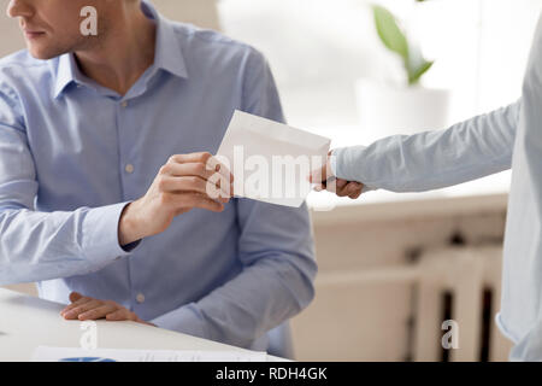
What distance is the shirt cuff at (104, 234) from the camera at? I'd say 175.0 centimeters.
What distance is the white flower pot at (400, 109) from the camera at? I'd say 260.6 centimeters.
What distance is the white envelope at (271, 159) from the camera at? I'd say 163.3 centimeters.
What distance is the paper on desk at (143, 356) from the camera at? I'd say 150.7 centimeters.
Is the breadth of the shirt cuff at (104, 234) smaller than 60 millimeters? no
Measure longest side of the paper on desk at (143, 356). Looks like 29.5 centimeters.
